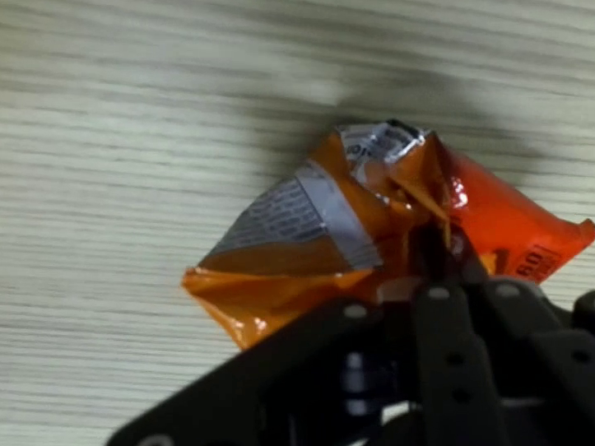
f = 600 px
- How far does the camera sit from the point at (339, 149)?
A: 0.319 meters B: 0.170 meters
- B
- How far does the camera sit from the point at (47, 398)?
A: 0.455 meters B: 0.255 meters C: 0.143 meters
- B
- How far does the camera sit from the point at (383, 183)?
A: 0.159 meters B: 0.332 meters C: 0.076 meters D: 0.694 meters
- A
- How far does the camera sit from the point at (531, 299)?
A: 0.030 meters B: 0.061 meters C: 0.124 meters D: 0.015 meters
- C
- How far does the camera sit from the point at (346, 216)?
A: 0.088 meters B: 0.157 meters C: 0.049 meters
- B
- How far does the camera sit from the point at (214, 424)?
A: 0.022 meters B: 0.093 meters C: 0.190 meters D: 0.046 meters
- B
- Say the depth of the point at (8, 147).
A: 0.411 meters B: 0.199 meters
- B
